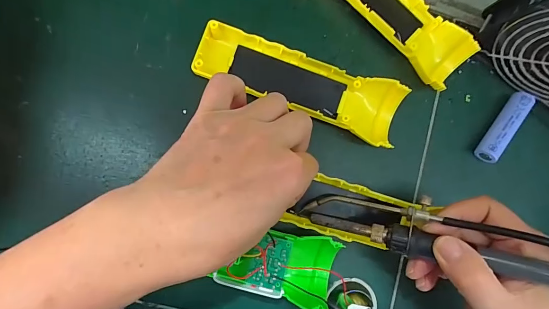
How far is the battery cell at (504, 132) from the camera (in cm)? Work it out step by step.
Opposite edges: (526, 93), (482, 161)
Actual size ≈ 6.9 cm
Size in pixels = √((526 − 482)² + (161 − 93)²) = 81 px
Focal length ≈ 320 px
Depth = focal length × actual size / size in pixels = 320 × 6.9 / 81 = 27.3 cm
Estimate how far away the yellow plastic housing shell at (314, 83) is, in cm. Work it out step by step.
Opposite edges: (195, 50), (394, 116)
Actual size ≈ 16.4 cm
Size in pixels = √((394 − 195)² + (116 − 50)²) = 210 px
Depth = focal length × actual size / size in pixels = 320 × 16.4 / 210 = 25.0 cm
